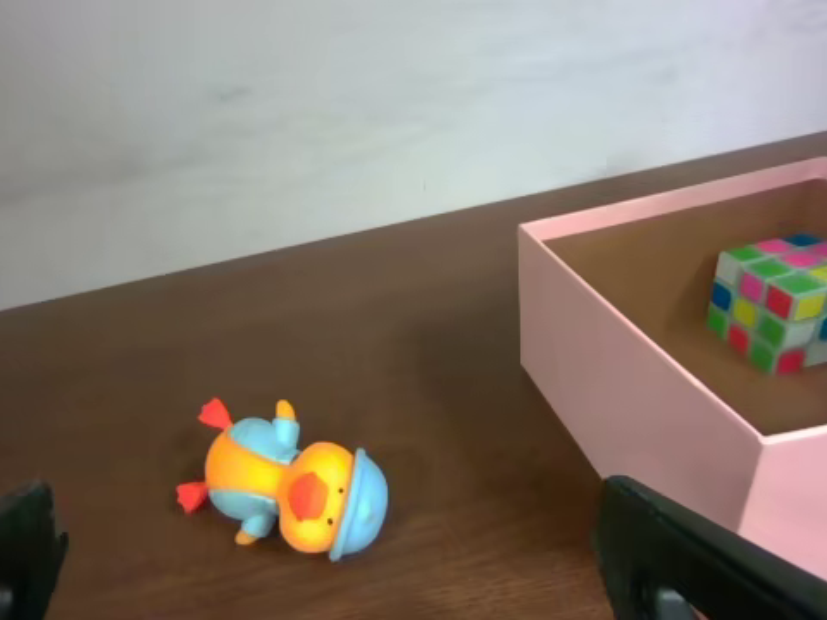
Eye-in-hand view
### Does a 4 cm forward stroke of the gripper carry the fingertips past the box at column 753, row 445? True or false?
False.

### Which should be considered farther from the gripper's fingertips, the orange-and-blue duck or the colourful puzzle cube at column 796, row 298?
The colourful puzzle cube.

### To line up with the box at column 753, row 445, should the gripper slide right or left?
Right.

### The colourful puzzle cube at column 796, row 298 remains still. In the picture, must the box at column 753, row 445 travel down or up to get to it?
Up.

